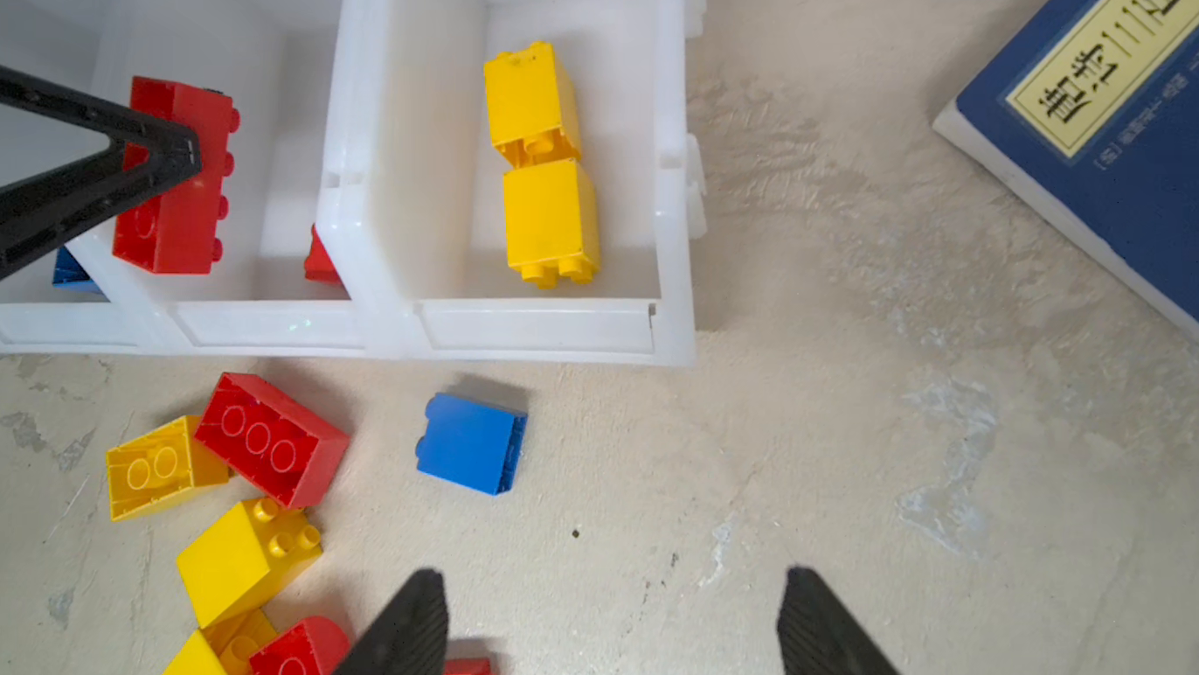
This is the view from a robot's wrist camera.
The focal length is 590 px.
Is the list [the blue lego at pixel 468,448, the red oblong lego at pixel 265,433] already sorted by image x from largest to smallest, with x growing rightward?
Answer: yes
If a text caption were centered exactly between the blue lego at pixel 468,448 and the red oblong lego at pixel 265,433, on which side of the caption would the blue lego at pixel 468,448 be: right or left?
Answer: right
